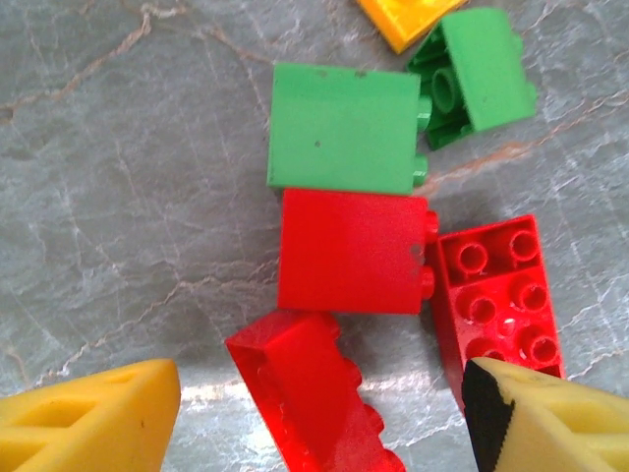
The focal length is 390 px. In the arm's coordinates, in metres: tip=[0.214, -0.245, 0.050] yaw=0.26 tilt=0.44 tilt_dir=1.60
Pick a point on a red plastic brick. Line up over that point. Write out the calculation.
Red plastic brick: at (302, 383)
Where the gripper would land: (310, 363)
Offset right in the image ≈ -0.003 m
Offset up in the image ≈ -0.006 m
Image right, in the arm's axes = (cos(yaw), sin(yaw)) = (cos(0.26), sin(0.26)) = (0.966, 0.257)
Image up, in the arm's axes = (-sin(yaw), cos(yaw)) = (-0.257, 0.966)
Move = offset right × image right + offset up × image up = -0.003 × (0.966, 0.257) + (-0.006) × (-0.257, 0.966) = (-0.001, -0.007) m
Goal = tip + move = (0.214, -0.245) + (-0.001, -0.007) = (0.213, -0.252) m
Length of the move = √((-0.001)² + (-0.007)²) = 0.007 m
Already lined up (within 0.02 m)? 0.007 < 0.02, so yes
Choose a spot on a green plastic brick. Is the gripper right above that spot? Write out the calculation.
Green plastic brick: at (346, 125)
Where the gripper would land: (310, 363)
Offset right in the image ≈ 0.010 m
Offset up in the image ≈ 0.064 m
Image right, in the arm's axes = (cos(yaw), sin(yaw)) = (cos(0.26), sin(0.26)) = (0.966, 0.257)
Image up, in the arm's axes = (-sin(yaw), cos(yaw)) = (-0.257, 0.966)
Move = offset right × image right + offset up × image up = 0.010 × (0.966, 0.257) + 0.064 × (-0.257, 0.966) = (-0.007, 0.064) m
Goal = tip + move = (0.214, -0.245) + (-0.007, 0.064) = (0.207, -0.181) m
Length of the move = √((-0.007)² + 0.064²) = 0.064 m
Lined up (within 0.02 m)? 0.064 ≥ 0.02, so no
